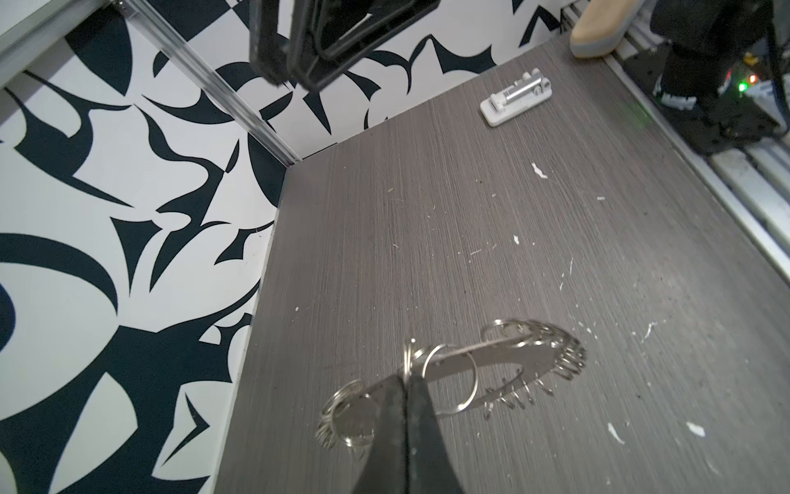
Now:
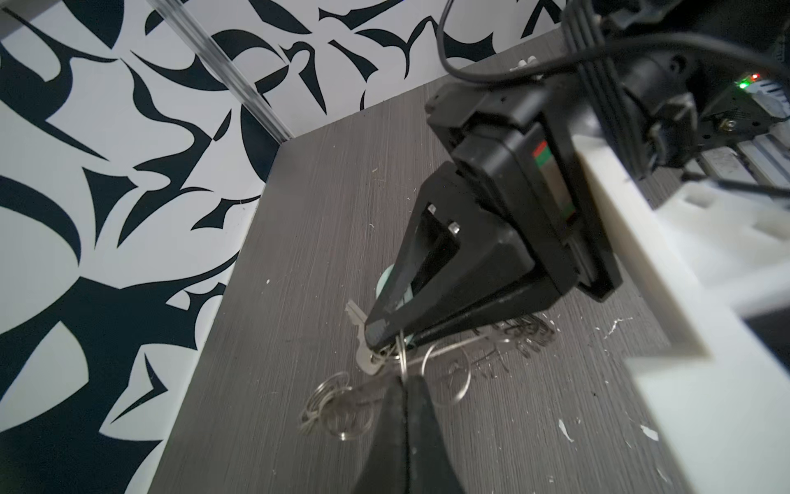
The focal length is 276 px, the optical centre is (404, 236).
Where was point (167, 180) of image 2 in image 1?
[187, 219]
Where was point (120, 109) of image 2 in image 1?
[138, 154]
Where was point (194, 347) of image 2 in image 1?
[229, 380]
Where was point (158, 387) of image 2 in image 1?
[201, 424]
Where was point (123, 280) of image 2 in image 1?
[158, 323]
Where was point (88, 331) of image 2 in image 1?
[132, 378]
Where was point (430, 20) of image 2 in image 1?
[430, 38]
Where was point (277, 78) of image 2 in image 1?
[281, 104]
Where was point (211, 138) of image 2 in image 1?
[223, 171]
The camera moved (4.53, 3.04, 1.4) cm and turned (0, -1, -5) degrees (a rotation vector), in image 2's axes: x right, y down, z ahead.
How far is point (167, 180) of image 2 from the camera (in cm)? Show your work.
Same point in image 1: (187, 219)
Lens distortion: small
Without the rotation = (187, 219) rotated by (0, 1, 5) degrees = (197, 201)
Parallax in x = 197 - 167 = 30 px
Pixels from centre = 197 - 404 = -207 px
Depth = (focal length × move right - pixels from centre × move ahead) / parallax = (276 × 4.53 - (-207) × 1.4) / 30 = (1250.28 - (-289.8)) / 30 = 1540.08 / 30 = 51.3 cm
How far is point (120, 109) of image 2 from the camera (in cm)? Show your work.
Same point in image 1: (138, 154)
Lens distortion: small, but non-square pixels can throw off triangulation
Depth ≈ 46.1 cm
